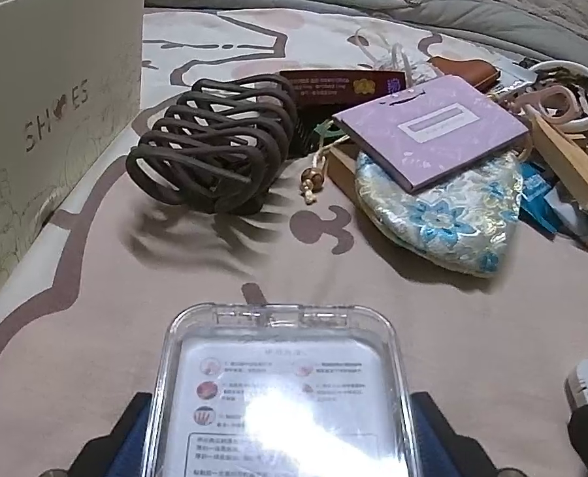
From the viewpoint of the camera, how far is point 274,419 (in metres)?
0.101

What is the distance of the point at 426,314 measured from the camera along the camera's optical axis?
14.5 centimetres

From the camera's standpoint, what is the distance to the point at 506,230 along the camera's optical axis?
16.0cm

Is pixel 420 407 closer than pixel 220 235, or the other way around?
pixel 420 407

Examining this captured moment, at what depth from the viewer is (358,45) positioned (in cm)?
41.7

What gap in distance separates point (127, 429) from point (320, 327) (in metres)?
0.065

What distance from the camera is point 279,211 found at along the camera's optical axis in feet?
0.619

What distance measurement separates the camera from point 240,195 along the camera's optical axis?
0.160 metres

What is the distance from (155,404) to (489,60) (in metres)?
0.524

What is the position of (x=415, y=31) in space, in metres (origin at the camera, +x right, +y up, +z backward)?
(0.152, 0.265, -0.444)

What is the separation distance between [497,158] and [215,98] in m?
0.148

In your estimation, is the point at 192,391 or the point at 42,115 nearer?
the point at 192,391

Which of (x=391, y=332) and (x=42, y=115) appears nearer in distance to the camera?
(x=391, y=332)

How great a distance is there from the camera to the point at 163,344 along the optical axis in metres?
0.125

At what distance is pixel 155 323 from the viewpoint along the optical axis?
132mm

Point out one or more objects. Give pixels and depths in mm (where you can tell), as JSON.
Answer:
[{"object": "clear square plastic case", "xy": [283, 416]}, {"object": "floral pouch", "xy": [446, 214], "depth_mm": 164}, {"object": "purple booklet", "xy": [433, 129], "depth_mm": 199}]

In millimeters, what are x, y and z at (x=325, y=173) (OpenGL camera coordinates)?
(17, 35, -217)

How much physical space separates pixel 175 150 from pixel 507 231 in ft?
0.467
